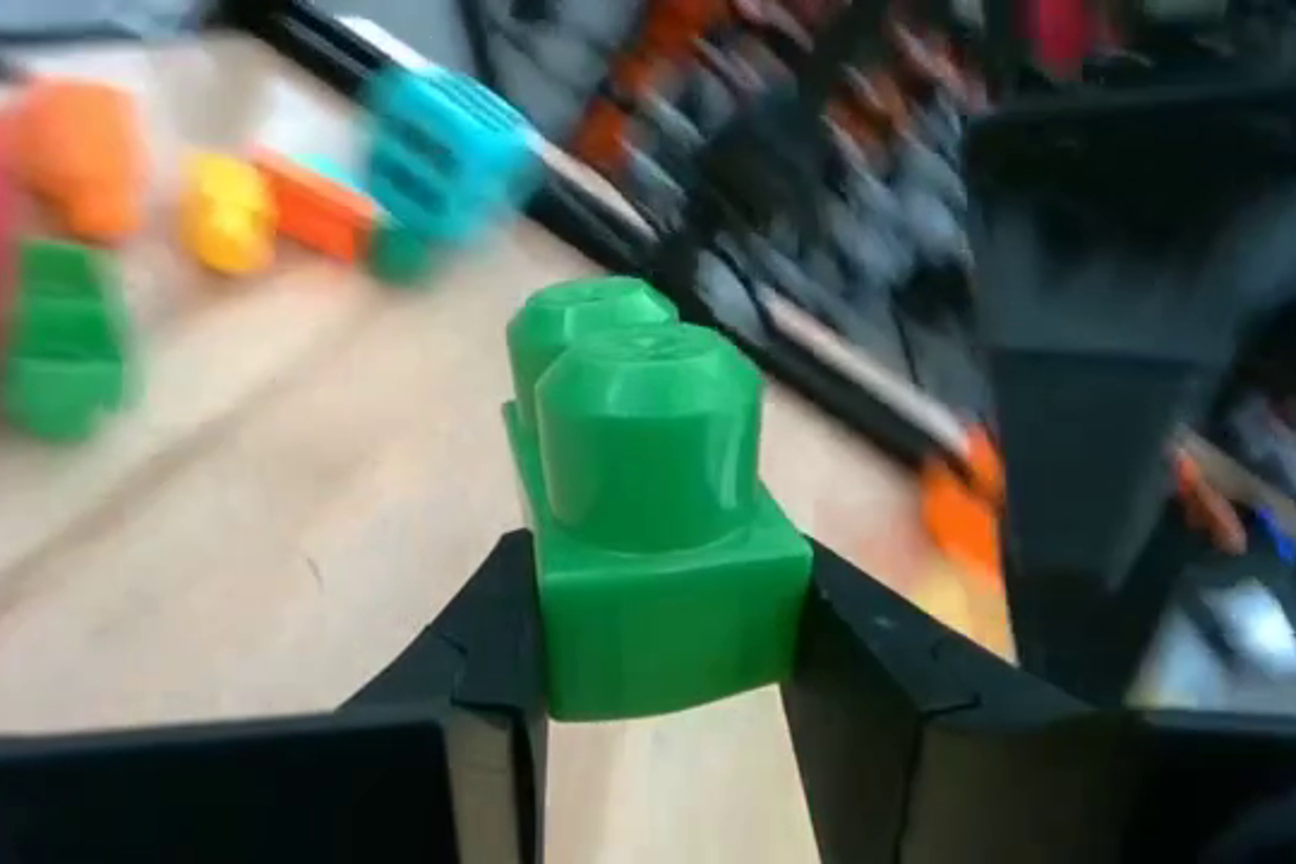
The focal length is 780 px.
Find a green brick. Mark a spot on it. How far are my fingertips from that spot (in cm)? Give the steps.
Where the fingertips would meet: pixel (662, 567), depth ≈ 10.9 cm
Green brick: pixel (670, 550), depth ≈ 8.7 cm
Ahead = object depth − fingertip depth = 8.7 − 10.9 = -2.2 cm
Right of the fingertips ≈ -0.1 cm
Down from the fingertips ≈ -0.6 cm
Straight-line distance = √(ahead² + right² + down²) = √((-2.2)² + (-0.1)² + (-0.6)²) = 2.3 cm
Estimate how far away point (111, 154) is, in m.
0.31
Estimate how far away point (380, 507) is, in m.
0.31
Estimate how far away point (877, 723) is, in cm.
7.1
